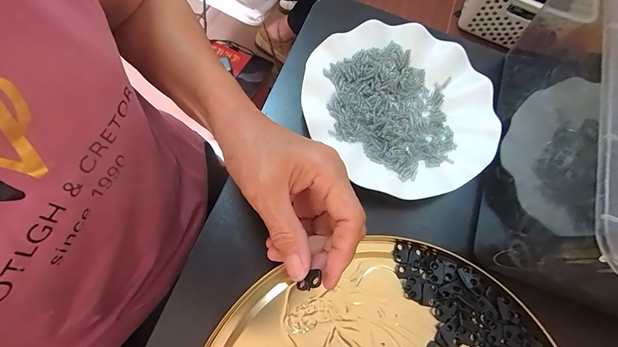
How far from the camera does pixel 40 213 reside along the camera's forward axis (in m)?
0.185

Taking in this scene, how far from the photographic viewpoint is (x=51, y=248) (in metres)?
0.196

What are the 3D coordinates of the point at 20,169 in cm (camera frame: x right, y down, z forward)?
(-15.7, -0.2, 17.1)

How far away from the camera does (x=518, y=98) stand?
12.92 inches

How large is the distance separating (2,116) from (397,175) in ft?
0.871

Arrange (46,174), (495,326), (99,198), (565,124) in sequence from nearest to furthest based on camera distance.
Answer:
(46,174) → (99,198) → (495,326) → (565,124)

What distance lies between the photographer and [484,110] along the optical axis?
30.5 centimetres

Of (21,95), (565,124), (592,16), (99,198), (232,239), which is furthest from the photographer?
(592,16)

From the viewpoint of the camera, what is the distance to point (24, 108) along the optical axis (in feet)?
0.527

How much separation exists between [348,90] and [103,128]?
0.208 m

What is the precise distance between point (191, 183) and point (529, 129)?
14.32 inches

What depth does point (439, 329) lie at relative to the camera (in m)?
0.250

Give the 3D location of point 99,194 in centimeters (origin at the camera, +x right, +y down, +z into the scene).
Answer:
(-14.7, 1.4, 22.0)

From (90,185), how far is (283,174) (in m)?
0.130

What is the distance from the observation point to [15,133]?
0.532 feet

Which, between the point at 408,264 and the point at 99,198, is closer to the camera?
the point at 99,198

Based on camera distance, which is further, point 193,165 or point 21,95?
point 193,165

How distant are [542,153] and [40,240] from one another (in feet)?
1.279

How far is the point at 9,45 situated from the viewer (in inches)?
5.86

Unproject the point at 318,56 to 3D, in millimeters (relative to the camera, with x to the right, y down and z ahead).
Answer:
(10, -112, 300)

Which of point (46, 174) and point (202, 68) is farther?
point (202, 68)

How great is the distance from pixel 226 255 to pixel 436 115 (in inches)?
11.41

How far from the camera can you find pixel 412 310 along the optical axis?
0.256 m
